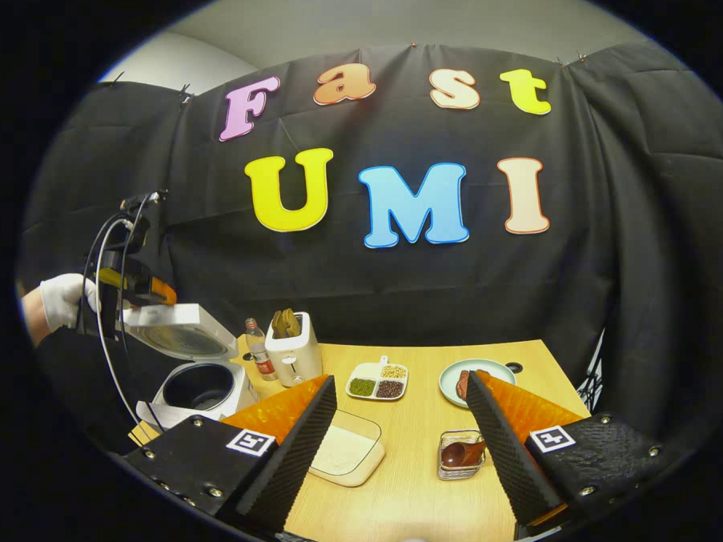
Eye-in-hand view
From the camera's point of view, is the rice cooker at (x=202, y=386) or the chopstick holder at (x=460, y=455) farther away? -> The rice cooker.
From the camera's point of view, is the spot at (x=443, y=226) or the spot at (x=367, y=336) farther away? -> The spot at (x=367, y=336).
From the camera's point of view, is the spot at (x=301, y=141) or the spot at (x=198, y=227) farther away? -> The spot at (x=198, y=227).
